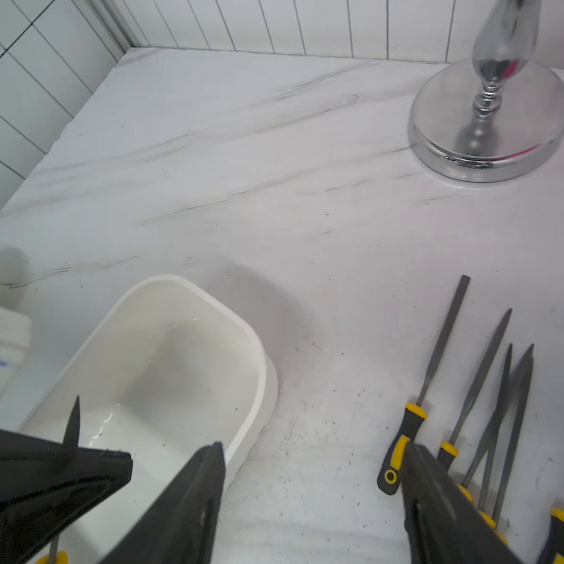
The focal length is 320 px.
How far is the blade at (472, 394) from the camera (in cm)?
25.2
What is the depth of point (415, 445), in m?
0.092
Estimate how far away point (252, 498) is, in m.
0.256
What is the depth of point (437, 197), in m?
0.334
